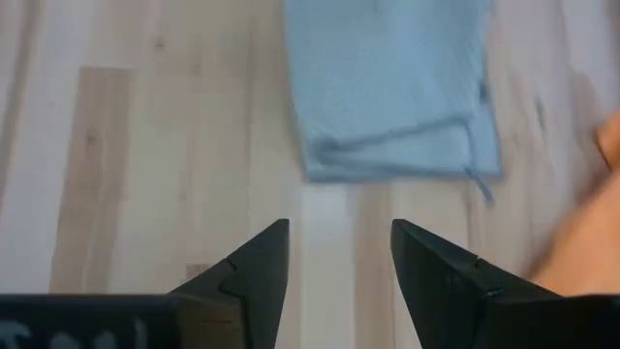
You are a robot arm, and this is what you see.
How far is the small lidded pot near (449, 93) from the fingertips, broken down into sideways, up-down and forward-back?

no small lidded pot in view

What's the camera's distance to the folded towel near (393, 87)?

approx. 29.8 centimetres

